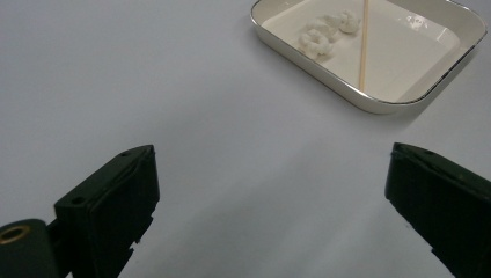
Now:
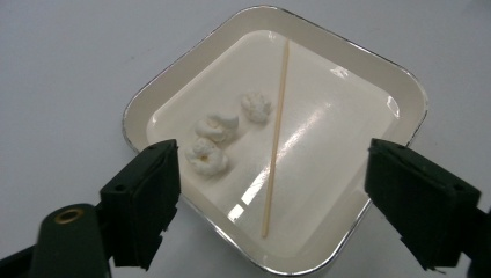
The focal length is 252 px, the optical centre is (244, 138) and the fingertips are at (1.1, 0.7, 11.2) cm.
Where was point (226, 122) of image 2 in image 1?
[333, 20]
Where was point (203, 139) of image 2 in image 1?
[314, 30]
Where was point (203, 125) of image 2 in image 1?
[315, 21]
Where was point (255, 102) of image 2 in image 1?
[352, 15]
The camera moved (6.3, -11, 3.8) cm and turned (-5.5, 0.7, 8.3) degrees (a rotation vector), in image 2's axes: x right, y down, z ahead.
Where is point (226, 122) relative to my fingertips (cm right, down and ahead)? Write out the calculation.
Match in image 1: (333, 20)
Lens distortion: small
With the camera's turn undone = (333, 20) rotated by (5.5, -0.7, -8.3) degrees = (314, -23)
Shift in y = -23 - 122 = -145 px
Pixels from centre = -23 - 138 = -161 px
Depth = (focal length · move down - pixels from centre · move ahead) / shift = (252 · (-11) - (-161) · 3.8) / (-145) = (-2772 - (-611.8)) / (-145) = -2160.2 / (-145) = 14.9 cm
Right of the camera = (x - centre x) · depth / focal length = (226 - 244) · 14.9 / 252 = -1.1 cm
Down from the camera = (y - centre y) · depth / focal length = (122 - 138) · 14.9 / 252 = -0.9 cm
Offset = (right, down, depth) - fingertips = (-1.1, -0.9, 14.9) - (1.1, 0.7, 11.2) = (-2.2, -1.6, 3.7) cm
Would closing now pinch that exact spot? no
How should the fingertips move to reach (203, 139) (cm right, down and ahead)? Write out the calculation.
Match in image 1: (314, 30)
Lens distortion: small
With the camera's turn undone = (314, 30) rotated by (5.5, -0.7, -8.3) degrees = (295, -9)
Shift in y = -9 - 139 = -148 px
Pixels from centre = -9 - 138 = -147 px
Depth = (focal length · move down - pixels from centre · move ahead) / shift = (252 · (-11) - (-147) · 3.8) / (-148) = (-2772 - (-558.6)) / (-148) = -2213.4 / (-148) = 15.0 cm
Right of the camera = (x - centre x) · depth / focal length = (203 - 244) · 15.0 / 252 = -2.4 cm
Down from the camera = (y - centre y) · depth / focal length = (139 - 138) · 15.0 / 252 = 0.1 cm
Offset = (right, down, depth) - fingertips = (-2.4, 0.1, 15.0) - (1.1, 0.7, 11.2) = (-3.5, -0.6, 3.8) cm
Would closing now pinch that exact spot? no
